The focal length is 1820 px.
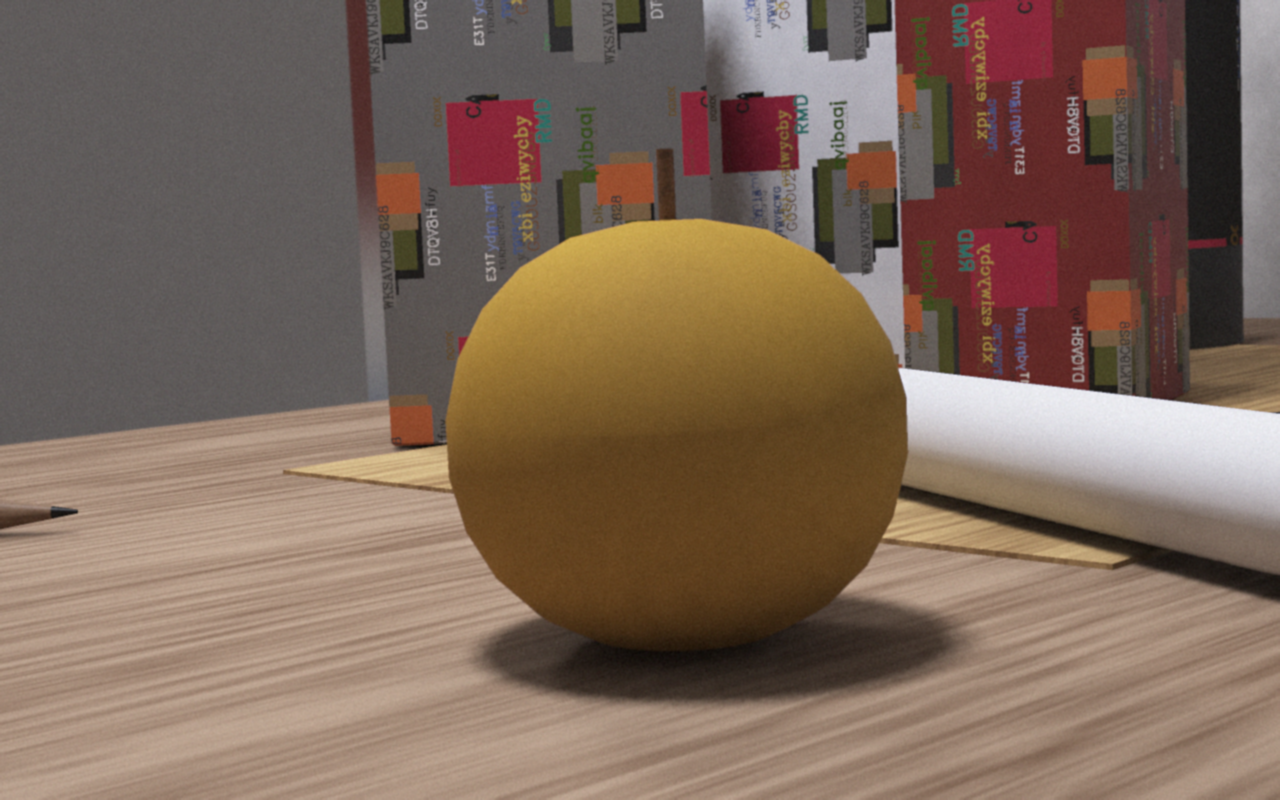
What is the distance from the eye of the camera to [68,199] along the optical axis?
5.00m

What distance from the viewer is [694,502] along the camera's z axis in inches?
9.10

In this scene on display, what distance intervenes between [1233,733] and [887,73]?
1.284 ft

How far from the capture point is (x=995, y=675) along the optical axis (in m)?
0.24

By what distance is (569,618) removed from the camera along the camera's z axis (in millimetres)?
249

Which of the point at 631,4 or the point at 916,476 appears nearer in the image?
the point at 916,476

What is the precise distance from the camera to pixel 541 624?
0.28 metres

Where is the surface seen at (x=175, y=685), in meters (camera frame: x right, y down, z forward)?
(-0.065, 0.040, 0.253)

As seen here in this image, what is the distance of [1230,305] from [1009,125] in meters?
0.27

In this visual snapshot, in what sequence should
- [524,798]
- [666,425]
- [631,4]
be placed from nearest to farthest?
[524,798], [666,425], [631,4]

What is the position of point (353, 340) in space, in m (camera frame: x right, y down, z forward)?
(-0.969, -0.201, 6.154)

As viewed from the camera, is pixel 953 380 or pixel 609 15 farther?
pixel 609 15

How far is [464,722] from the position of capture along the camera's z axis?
0.23 meters

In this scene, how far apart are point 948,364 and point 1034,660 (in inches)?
10.92

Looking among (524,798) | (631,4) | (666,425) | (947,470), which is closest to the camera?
(524,798)

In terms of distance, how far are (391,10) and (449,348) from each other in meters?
0.09

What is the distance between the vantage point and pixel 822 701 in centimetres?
23.0

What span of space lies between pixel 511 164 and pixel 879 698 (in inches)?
11.82

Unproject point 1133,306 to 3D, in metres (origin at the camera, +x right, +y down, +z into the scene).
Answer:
(0.134, -0.025, 0.495)

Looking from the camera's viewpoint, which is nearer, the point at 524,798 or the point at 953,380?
the point at 524,798

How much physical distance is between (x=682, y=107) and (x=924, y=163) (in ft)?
0.23

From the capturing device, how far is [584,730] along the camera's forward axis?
222 mm

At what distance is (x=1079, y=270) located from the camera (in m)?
0.50
